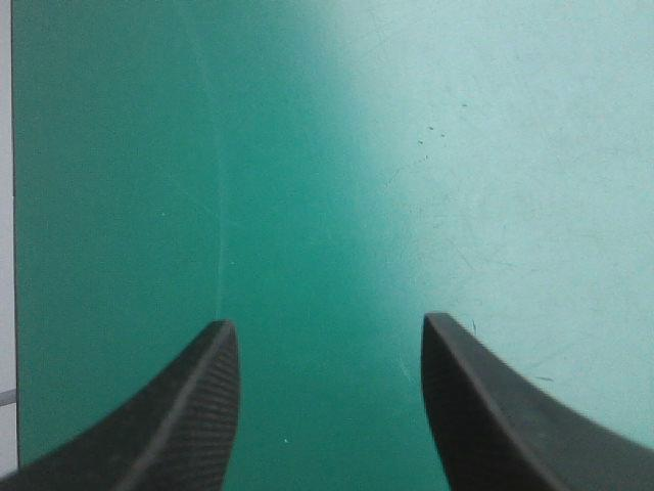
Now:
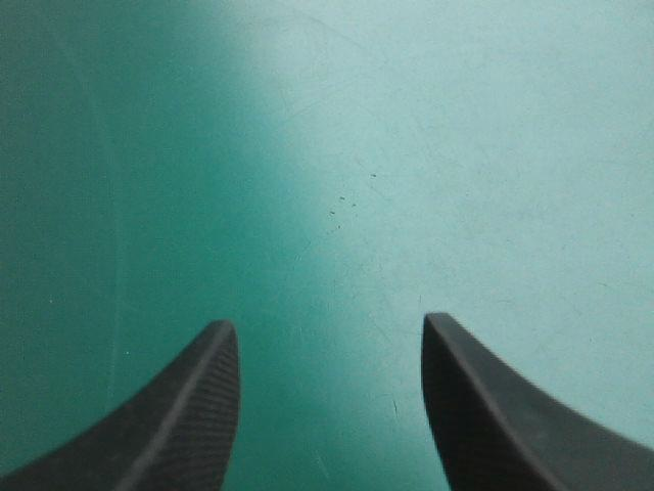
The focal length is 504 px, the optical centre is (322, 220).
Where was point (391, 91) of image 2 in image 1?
[488, 14]
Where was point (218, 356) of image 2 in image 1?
on the gripper
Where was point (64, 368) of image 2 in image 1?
[178, 273]
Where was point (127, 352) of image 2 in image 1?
[231, 262]
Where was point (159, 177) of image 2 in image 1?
[253, 101]
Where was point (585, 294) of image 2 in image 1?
out of view
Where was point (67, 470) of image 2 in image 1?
on the gripper
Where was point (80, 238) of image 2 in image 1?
[183, 158]
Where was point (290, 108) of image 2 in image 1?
[381, 32]
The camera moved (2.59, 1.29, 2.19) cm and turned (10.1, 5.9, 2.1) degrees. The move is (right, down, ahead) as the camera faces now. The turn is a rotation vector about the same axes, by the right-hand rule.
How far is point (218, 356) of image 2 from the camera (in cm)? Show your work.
In image 1: it moves with the camera, so can't triangulate
Estimated depth ≈ 10.1 cm
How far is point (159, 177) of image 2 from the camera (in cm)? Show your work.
In image 1: (253, 101)
Lens distortion: small
Without the rotation = (253, 101) rotated by (-10.1, -5.9, -2.1) degrees = (199, 194)
Disparity in x = 199 - 159 = 40 px
Pixels from centre = 199 - 322 = -123 px
Depth = (focal length · move right - pixels from centre · move ahead) / disparity = (504 · 2.59 - (-123) · 2.19) / 40 = (1305.36 - (-269.37)) / 40 = 1574.73 / 40 = 39.4 cm
